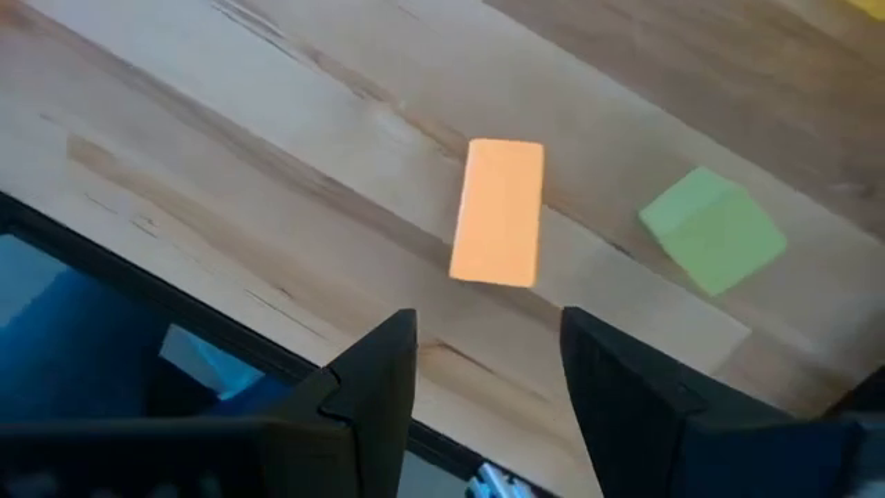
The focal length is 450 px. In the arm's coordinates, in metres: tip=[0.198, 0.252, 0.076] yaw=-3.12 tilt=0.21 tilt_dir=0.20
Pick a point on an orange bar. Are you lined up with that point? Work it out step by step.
Orange bar: at (499, 212)
Where the gripper would land: (510, 259)
Error right in the image ≈ -0.005 m
Error up in the image ≈ 0.012 m
Image right, in the arm's axes = (cos(yaw), sin(yaw)) = (cos(-3.12), sin(-3.12)) = (-1.000, -0.022)
Image up, in the arm's axes = (-sin(yaw), cos(yaw)) = (0.022, -1.000)
Move = error right × image right + error up × image up = -0.005 × (-1.000, -0.022) + 0.012 × (0.022, -1.000) = (0.005, -0.012) m
New position = tip + move = (0.198, 0.252) + (0.005, -0.012) = (0.203, 0.240) m
Length of the move = √(0.005² + (-0.012)²) = 0.013 m
Lined up (within 0.02 m)? 0.013 < 0.02, so yes
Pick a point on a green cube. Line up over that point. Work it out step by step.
Green cube: at (712, 227)
Where the gripper would land: (510, 259)
Error right in the image ≈ 0.064 m
Error up in the image ≈ 0.010 m
Image right, in the arm's axes = (cos(yaw), sin(yaw)) = (cos(-3.12), sin(-3.12)) = (-1.000, -0.022)
Image up, in the arm's axes = (-sin(yaw), cos(yaw)) = (0.022, -1.000)
Move = error right × image right + error up × image up = 0.064 × (-1.000, -0.022) + 0.010 × (0.022, -1.000) = (-0.064, -0.011) m
New position = tip + move = (0.198, 0.252) + (-0.064, -0.011) = (0.134, 0.241) m
Length of the move = √((-0.064)² + (-0.011)²) = 0.065 m
Already lined up (within 0.02 m)? 0.065 ≥ 0.02, so no
